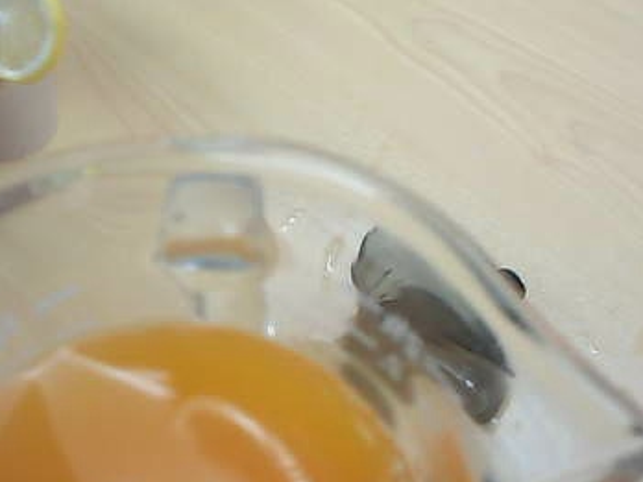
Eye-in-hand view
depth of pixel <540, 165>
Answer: 44.0 centimeters.
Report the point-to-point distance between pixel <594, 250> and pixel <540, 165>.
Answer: 5.6 centimeters.
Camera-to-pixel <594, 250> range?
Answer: 40.9 centimeters.
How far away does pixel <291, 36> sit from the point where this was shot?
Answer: 48.9 centimeters.
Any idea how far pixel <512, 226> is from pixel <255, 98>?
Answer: 15.3 centimeters.
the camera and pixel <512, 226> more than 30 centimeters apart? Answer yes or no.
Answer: Yes.
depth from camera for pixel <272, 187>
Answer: 41.9 centimeters.
